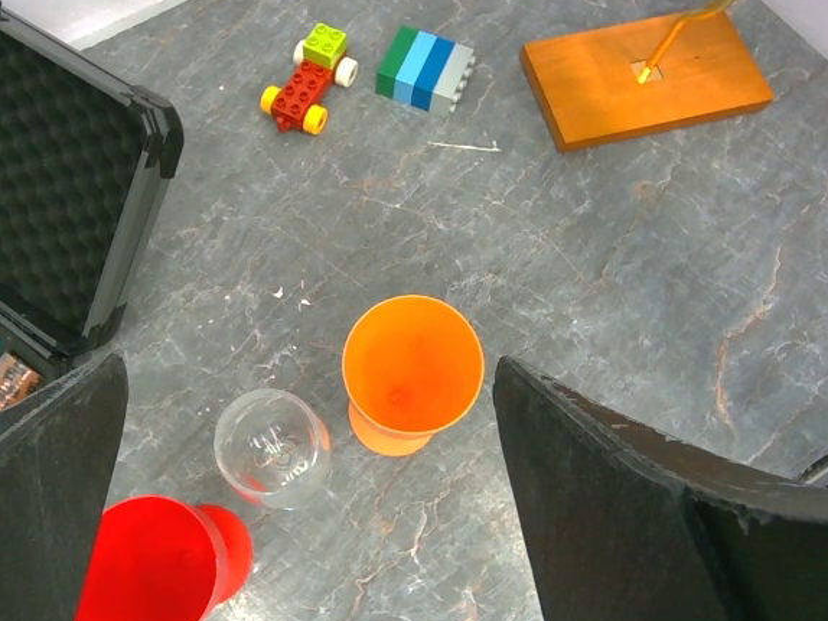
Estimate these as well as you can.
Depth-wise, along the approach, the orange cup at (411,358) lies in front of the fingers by 162 millimeters.
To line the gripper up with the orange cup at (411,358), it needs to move 66 millimeters right.
